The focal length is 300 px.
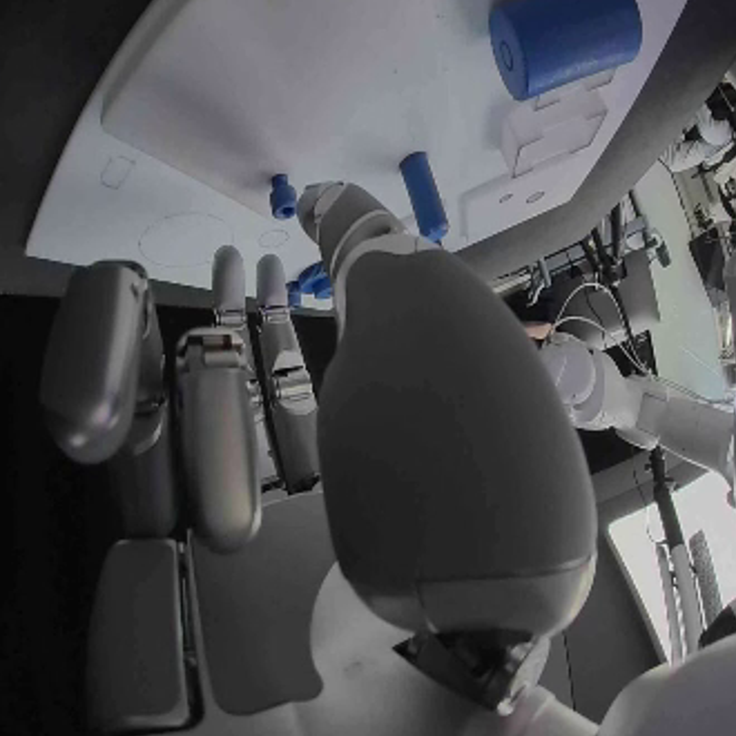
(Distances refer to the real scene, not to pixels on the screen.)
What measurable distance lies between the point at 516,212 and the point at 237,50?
0.328 metres

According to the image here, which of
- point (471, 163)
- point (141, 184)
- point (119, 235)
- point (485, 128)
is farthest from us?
point (471, 163)

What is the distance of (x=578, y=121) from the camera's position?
13.4cm

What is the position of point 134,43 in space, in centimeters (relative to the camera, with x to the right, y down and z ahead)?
(-6.9, -7.5, 4.8)

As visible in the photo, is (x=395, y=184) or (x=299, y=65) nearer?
(x=299, y=65)

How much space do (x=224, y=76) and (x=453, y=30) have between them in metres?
0.091

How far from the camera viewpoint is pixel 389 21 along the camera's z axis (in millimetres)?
69

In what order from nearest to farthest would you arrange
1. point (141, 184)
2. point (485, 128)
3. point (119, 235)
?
point (141, 184)
point (119, 235)
point (485, 128)

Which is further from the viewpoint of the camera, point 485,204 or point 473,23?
point 485,204

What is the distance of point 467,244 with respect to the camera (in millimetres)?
366

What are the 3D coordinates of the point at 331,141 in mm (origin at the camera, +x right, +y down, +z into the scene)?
(-15, -79, 114)

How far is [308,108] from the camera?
92 mm

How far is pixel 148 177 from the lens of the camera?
102mm

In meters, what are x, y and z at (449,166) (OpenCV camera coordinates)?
(0.059, -0.110, 0.183)

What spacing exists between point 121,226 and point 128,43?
0.102 m

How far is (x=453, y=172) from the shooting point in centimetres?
19.3

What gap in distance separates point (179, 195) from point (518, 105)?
0.645 feet

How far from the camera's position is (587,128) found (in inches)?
5.50

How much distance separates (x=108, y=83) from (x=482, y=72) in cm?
16.2

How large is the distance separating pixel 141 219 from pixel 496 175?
25.9 centimetres

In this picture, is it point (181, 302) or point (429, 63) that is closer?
point (429, 63)

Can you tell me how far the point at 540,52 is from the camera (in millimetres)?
74

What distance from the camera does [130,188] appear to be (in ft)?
0.335
